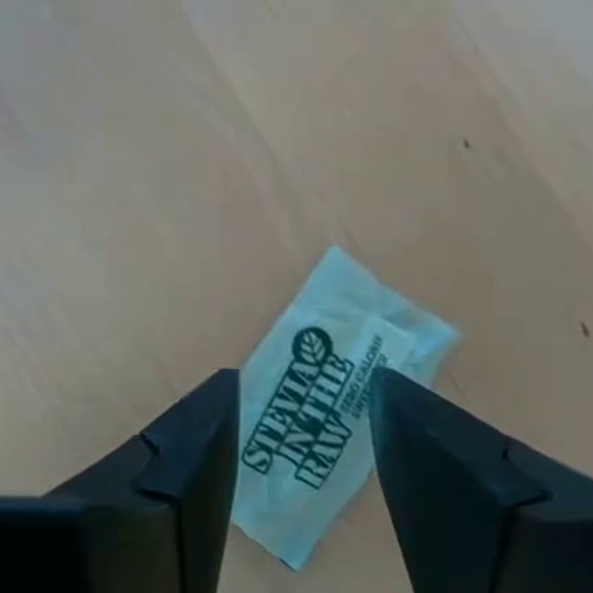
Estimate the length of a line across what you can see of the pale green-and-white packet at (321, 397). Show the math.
True span: about 6.2 cm
Endpoints: (235, 522), (395, 292)
Span in pixels = sqrt((395 - 235)^2 + (522 - 292)^2) = 280 px
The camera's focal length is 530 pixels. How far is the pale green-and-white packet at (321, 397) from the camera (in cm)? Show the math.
Depth = focal length * true span / span in pixels = 530 * 6.2 / 280 = 11.7 cm
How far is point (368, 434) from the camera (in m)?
0.117
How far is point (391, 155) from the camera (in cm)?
12.3
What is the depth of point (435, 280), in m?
0.120
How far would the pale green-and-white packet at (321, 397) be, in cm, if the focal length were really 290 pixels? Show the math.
Depth = focal length * true span / span in pixels = 290 * 6.2 / 280 = 6.4 cm
